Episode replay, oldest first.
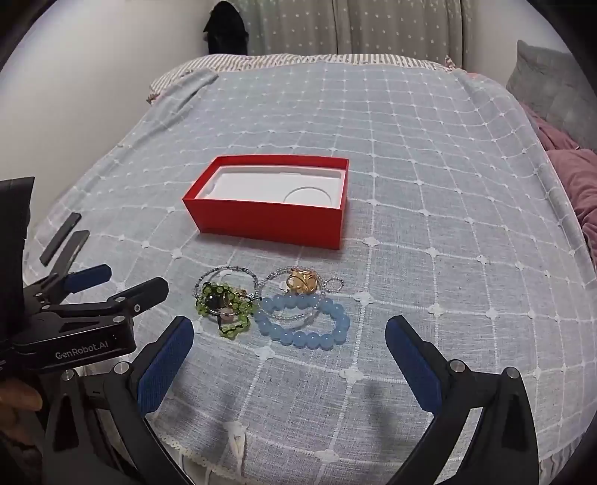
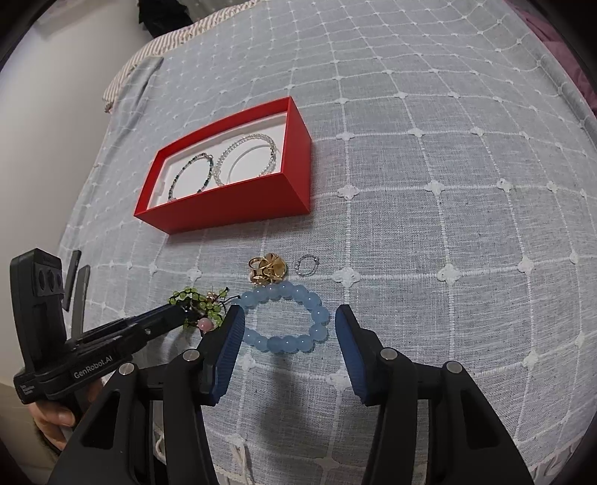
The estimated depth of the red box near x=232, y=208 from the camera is 7 in.
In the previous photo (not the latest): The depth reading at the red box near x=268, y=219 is 9 in.
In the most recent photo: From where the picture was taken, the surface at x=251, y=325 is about 7 in away.
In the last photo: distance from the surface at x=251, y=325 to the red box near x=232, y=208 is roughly 4 in
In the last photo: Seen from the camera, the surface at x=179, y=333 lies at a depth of 7 in.
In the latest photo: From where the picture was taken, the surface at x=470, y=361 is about 4 in away.
